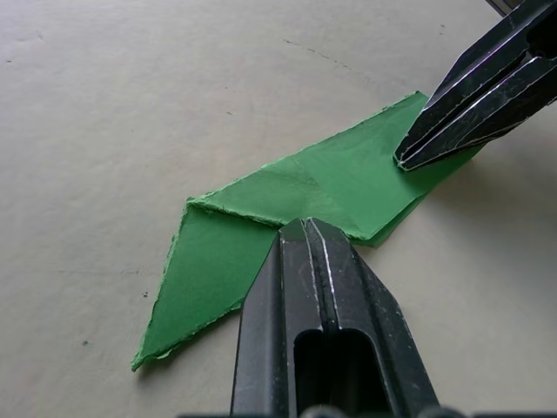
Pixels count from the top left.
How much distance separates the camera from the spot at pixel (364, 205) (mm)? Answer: about 117mm
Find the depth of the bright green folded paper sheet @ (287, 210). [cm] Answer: about 10.5cm
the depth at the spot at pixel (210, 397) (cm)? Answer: about 7.9cm
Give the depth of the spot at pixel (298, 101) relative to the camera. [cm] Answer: about 13.4cm
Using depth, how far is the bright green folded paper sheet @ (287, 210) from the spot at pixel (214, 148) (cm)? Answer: about 3.3cm
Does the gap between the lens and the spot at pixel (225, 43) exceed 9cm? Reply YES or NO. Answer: YES
